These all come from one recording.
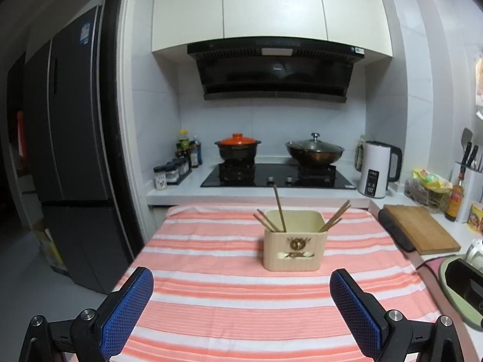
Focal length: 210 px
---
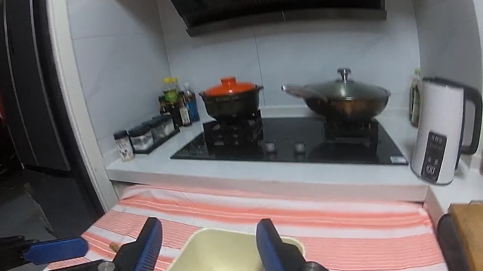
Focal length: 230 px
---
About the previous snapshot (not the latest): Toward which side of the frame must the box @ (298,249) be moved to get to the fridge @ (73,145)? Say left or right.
left
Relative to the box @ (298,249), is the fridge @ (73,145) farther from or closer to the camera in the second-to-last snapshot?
farther
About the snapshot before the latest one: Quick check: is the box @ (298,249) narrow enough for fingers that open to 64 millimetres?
no
